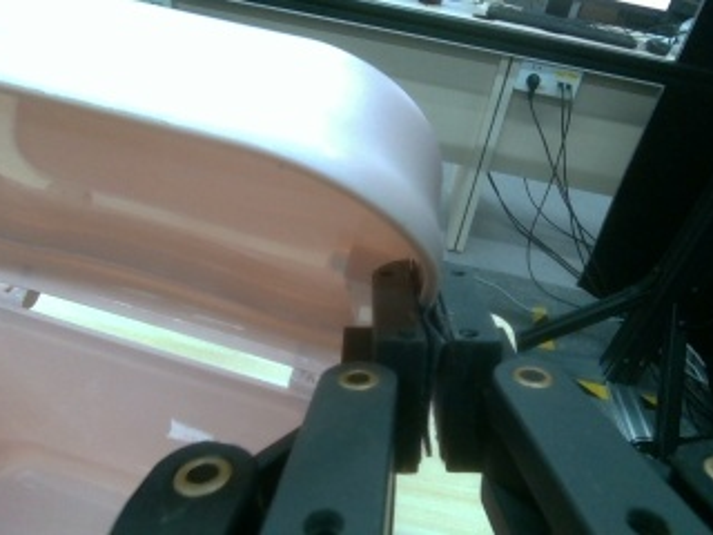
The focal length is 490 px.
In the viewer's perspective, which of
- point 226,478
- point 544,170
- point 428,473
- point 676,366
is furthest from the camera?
point 544,170

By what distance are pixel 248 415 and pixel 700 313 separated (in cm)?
133.9

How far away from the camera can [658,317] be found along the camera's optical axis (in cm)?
117.1

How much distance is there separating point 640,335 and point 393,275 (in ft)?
4.355

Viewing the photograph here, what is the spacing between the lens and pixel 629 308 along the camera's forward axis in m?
1.213

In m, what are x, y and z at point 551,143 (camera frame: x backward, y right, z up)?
(-1.461, 0.599, 0.380)

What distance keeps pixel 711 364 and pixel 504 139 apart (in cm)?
84.1

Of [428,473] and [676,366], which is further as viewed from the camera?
[676,366]

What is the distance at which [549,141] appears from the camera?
1.460m

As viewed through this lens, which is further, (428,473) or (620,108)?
(620,108)

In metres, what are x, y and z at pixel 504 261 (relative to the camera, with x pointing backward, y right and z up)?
(-1.720, 0.533, 0.020)

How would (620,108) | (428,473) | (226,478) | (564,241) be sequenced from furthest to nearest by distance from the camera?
(564,241) → (620,108) → (428,473) → (226,478)

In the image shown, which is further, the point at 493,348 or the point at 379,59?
the point at 379,59

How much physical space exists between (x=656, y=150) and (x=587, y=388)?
628mm

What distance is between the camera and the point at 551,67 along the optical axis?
1.356m

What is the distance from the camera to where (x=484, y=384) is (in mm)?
76

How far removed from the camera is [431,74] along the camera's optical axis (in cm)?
145.0

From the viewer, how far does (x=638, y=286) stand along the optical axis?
1.184 metres

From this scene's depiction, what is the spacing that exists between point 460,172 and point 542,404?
163.8cm

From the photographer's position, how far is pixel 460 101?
147.4 centimetres

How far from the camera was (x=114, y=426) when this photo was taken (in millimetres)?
252

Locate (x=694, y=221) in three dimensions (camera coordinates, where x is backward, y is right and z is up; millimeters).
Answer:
(-1063, 766, 104)

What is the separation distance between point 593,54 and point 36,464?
1.006m
